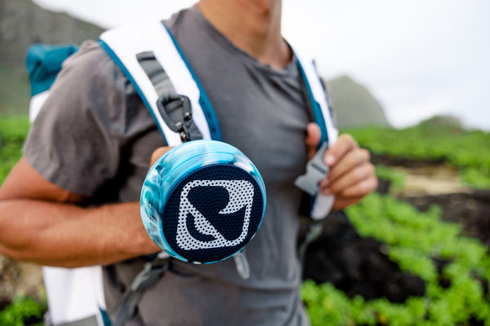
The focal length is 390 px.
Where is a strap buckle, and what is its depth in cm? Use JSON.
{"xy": [177, 114], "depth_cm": 44.1}
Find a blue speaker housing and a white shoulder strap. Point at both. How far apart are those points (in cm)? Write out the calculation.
Blue speaker housing: at (202, 200), depth ≈ 35.2 cm
White shoulder strap: at (322, 121), depth ≈ 60.3 cm
Difference in the image plane ≈ 18.8 cm
Depth difference = 60.3 - 35.2 = 25.1 cm
Total distance = sqrt(difference in the image plane^2 + depth difference^2) = sqrt(18.8^2 + 25.1^2) = 31.4 cm
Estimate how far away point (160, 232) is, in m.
0.349
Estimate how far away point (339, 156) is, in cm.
59.5
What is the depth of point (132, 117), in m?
0.485
